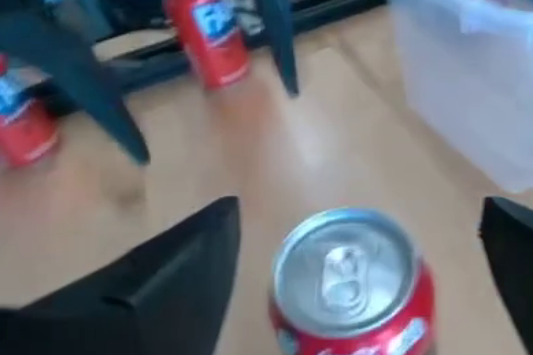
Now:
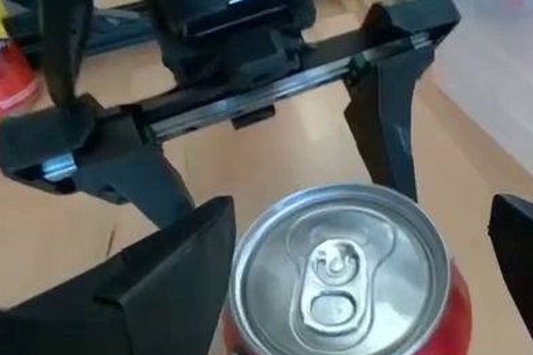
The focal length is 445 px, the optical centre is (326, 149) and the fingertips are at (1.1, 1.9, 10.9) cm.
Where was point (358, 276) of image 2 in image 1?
[358, 270]
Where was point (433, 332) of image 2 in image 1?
[408, 300]
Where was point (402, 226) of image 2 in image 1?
[385, 235]
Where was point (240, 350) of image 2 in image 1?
[284, 325]
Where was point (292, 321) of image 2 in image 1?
[317, 302]
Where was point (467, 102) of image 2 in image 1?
[436, 122]
